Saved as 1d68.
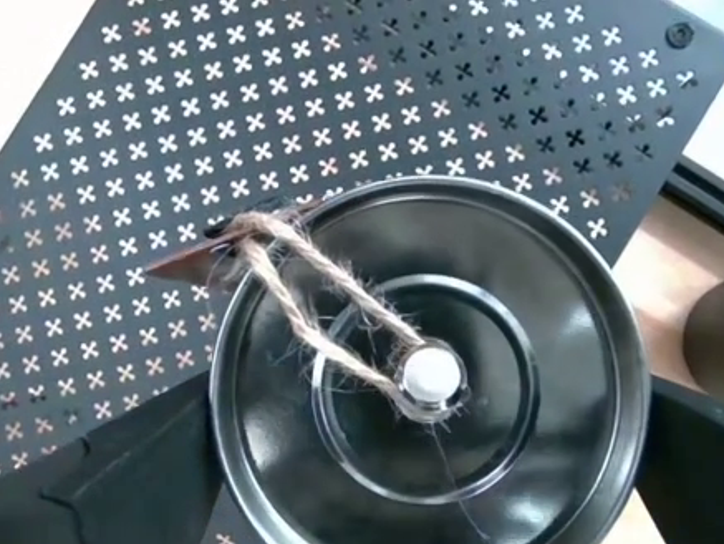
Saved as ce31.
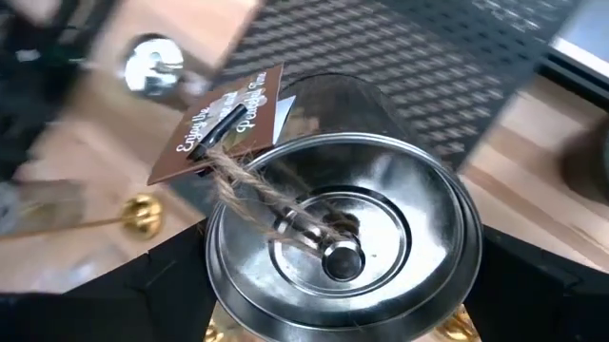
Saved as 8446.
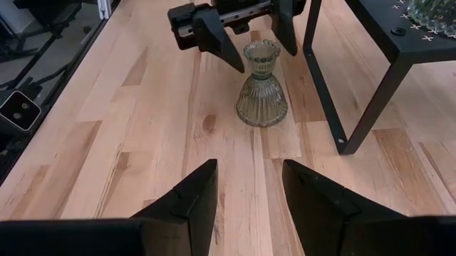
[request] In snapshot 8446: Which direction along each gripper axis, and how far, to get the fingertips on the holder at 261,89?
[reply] Go 2.4 centimetres to the right, 0.3 centimetres up and 17.7 centimetres forward.
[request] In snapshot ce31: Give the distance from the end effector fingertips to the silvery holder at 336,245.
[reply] Estimated at 3.0 centimetres.
